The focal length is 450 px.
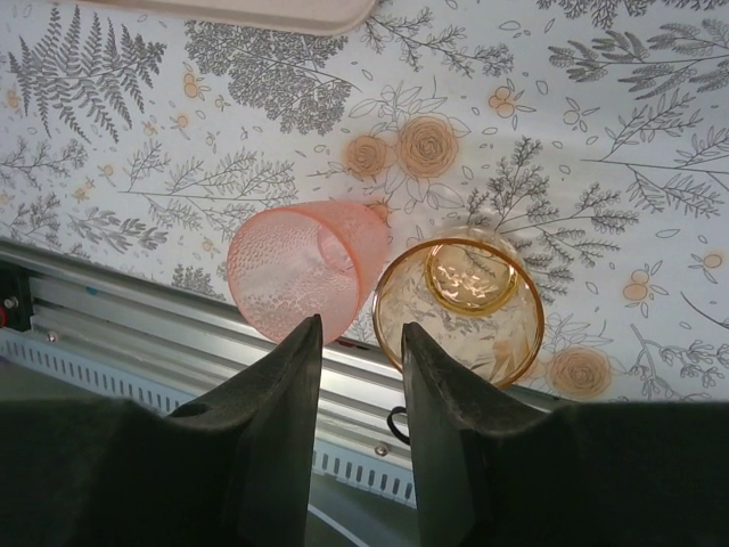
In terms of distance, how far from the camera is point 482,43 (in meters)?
0.259

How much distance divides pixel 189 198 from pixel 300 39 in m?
0.149

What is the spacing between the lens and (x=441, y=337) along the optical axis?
0.322 meters

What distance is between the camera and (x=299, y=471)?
97mm

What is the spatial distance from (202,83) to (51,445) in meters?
0.337

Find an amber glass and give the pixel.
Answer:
(460, 302)

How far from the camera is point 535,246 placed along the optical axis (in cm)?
28.4

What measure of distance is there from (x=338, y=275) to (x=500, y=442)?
0.279 m

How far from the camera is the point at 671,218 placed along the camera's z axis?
256 millimetres

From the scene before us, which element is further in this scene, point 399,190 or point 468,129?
point 399,190

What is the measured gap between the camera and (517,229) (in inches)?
11.18

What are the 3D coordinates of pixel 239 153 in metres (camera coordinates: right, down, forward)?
(-0.093, -0.087, 0.328)

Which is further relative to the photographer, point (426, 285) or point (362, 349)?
point (362, 349)

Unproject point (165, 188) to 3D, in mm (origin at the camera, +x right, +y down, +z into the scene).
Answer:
(-161, -67, 358)

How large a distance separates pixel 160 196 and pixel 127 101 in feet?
0.246

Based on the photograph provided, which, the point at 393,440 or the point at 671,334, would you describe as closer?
the point at 671,334

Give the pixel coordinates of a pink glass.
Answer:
[299,274]

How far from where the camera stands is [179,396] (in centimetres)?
42.5

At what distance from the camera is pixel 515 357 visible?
229 mm
